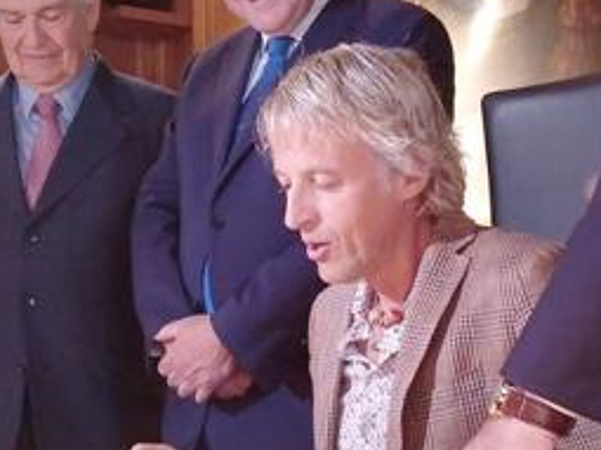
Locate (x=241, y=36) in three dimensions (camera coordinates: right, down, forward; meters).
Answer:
(-0.11, -0.35, 2.68)

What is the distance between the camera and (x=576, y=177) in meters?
2.05

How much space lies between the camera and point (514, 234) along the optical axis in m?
1.88

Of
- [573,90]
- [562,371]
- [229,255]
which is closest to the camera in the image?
[562,371]

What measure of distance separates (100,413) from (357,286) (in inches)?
36.1

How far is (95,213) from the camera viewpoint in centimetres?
282

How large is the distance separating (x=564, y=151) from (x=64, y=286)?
113 cm

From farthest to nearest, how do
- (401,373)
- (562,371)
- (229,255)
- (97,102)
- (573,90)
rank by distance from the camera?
1. (97,102)
2. (229,255)
3. (573,90)
4. (401,373)
5. (562,371)

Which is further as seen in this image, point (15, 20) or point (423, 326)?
point (15, 20)

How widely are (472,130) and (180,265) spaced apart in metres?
1.82

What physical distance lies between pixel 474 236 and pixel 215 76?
0.91m

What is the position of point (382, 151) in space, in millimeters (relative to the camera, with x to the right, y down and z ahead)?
(112, -99, 1931)

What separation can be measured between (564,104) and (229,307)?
0.62 meters

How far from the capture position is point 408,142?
6.33ft

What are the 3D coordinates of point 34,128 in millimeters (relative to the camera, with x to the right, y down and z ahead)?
(-552, -200, 2955)

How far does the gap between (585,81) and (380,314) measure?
1.53ft

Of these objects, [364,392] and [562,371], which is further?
[364,392]

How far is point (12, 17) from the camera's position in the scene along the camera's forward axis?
292 cm

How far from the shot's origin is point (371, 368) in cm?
190

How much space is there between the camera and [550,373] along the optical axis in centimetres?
104

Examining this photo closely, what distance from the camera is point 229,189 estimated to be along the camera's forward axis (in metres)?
2.49

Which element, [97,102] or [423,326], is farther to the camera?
[97,102]

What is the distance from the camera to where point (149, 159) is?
115 inches
